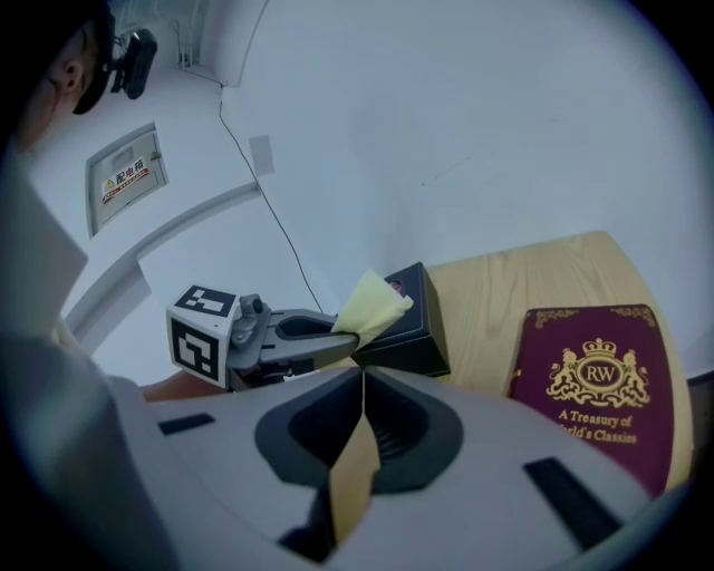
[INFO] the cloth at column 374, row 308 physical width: 5.5 centimeters
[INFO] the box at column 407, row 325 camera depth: 20.7 centimeters
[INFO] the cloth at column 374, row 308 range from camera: 17.6 centimeters
